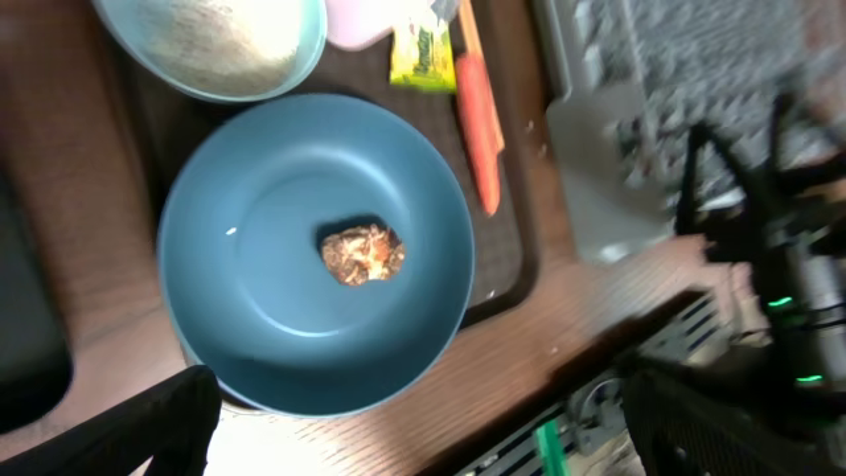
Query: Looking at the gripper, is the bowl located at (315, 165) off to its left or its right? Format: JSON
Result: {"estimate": "left"}
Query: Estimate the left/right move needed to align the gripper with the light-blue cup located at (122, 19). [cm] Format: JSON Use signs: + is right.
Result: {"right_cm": -17.7}
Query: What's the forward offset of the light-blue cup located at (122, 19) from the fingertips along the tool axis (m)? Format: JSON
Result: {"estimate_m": 0.208}
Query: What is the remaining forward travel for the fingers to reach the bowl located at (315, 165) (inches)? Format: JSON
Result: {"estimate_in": 8.8}
